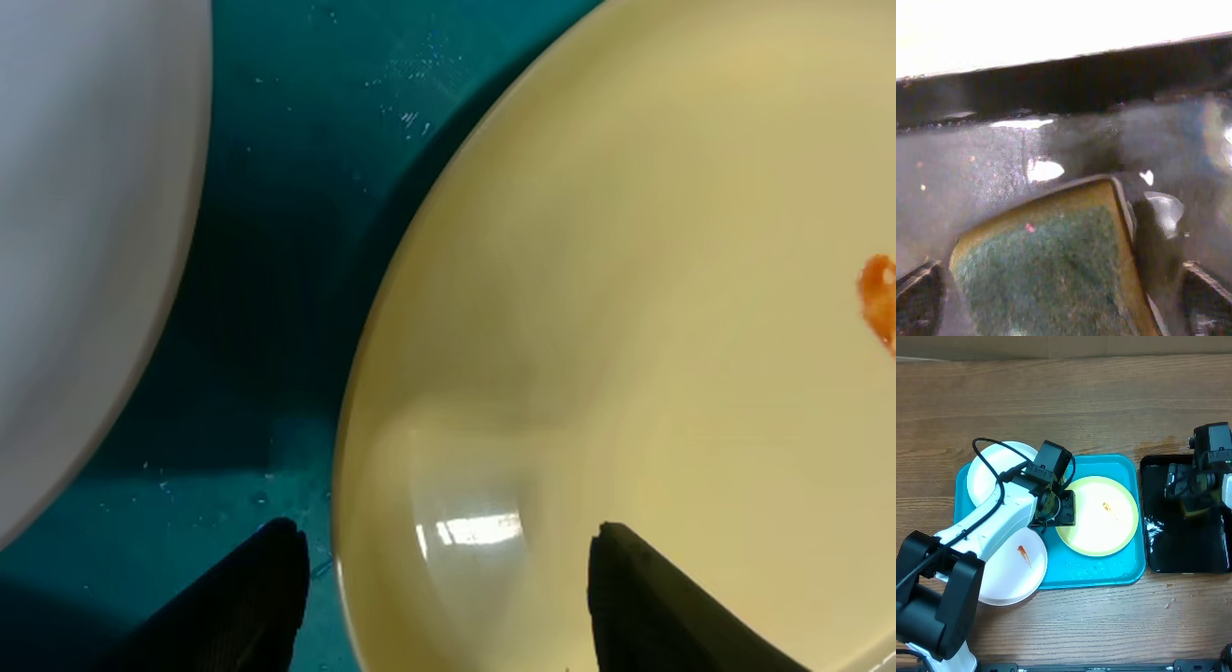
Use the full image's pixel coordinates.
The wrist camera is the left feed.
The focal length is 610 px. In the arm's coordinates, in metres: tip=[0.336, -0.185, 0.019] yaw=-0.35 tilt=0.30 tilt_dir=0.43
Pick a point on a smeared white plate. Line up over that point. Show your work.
Smeared white plate: at (1, 281)
Going straight down, the gripper lands at: (424, 497)
Offset right in the image: about -0.063 m
Offset up in the image: about 0.042 m
Image right, in the arm's axes = (cos(yaw), sin(yaw)) = (cos(-0.35), sin(-0.35)) = (0.939, -0.343)
Image up, in the arm's axes = (-sin(yaw), cos(yaw)) = (0.343, 0.939)
Move = offset right * image right + offset up * image up = -0.063 * (0.939, -0.343) + 0.042 * (0.343, 0.939) = (-0.045, 0.061) m
New position = tip + move = (0.336, -0.185) + (-0.045, 0.061) = (0.291, -0.124) m
Distance to move = sqrt((-0.045)^2 + 0.061^2) = 0.076 m
Lined up before moving (within 0.02 m)? 0.076 >= 0.02, so no
